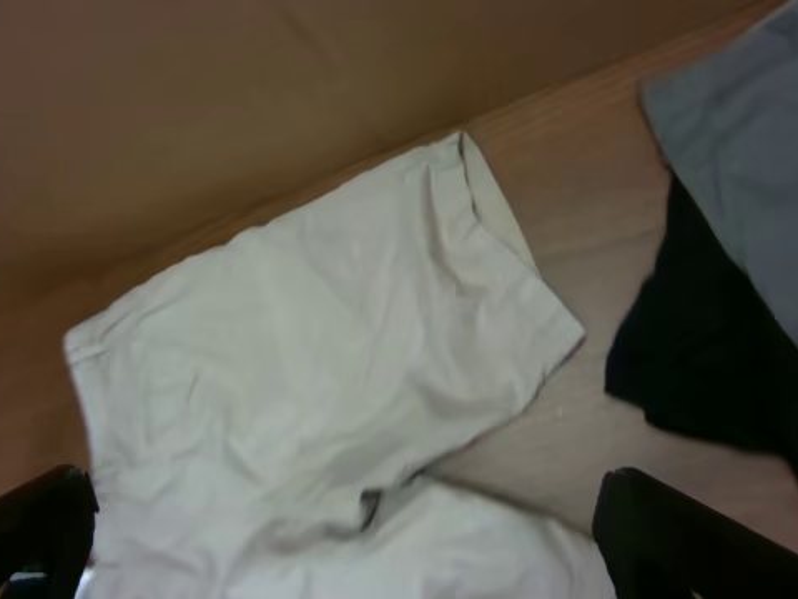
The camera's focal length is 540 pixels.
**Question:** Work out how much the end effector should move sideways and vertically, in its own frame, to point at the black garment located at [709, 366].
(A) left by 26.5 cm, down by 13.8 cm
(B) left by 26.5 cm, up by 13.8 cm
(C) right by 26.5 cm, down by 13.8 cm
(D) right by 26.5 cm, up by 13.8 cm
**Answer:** (C)

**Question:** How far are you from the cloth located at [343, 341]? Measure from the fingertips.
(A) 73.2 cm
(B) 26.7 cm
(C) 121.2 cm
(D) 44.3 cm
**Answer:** (D)

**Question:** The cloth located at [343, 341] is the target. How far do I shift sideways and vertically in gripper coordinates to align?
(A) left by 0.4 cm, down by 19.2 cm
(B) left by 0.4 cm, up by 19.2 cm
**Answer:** (A)

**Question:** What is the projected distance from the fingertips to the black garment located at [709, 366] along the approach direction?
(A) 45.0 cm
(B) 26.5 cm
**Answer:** (B)

